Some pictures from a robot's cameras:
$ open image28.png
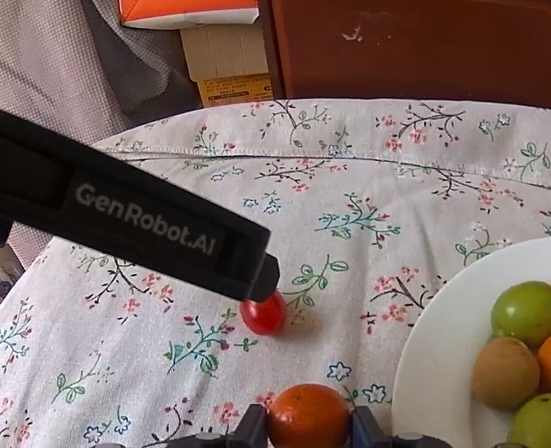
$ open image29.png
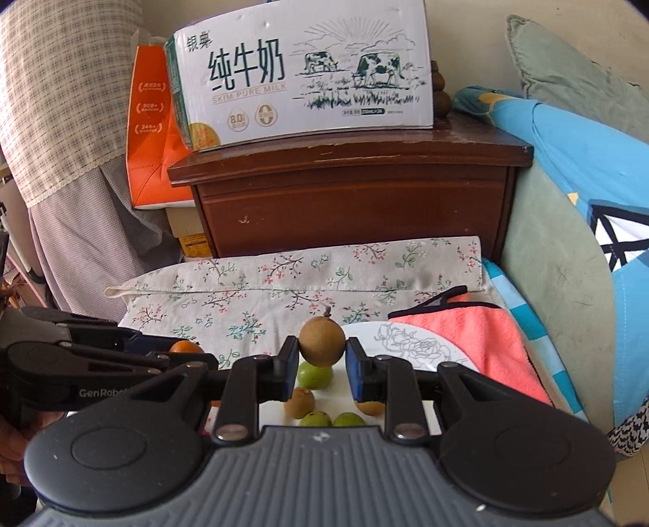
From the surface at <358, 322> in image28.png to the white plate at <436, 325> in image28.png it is 4 cm.
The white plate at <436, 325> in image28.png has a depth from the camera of 18 cm.
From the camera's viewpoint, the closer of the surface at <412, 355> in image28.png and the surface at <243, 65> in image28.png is the surface at <412, 355> in image28.png.
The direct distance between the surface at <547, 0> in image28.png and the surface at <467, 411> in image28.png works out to 28 cm.
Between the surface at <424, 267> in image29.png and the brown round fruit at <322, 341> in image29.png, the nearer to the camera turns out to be the brown round fruit at <322, 341> in image29.png.
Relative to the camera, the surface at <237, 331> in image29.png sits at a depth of 34 cm.
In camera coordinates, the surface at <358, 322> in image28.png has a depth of 21 cm.
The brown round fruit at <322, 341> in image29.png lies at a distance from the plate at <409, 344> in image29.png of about 17 cm.
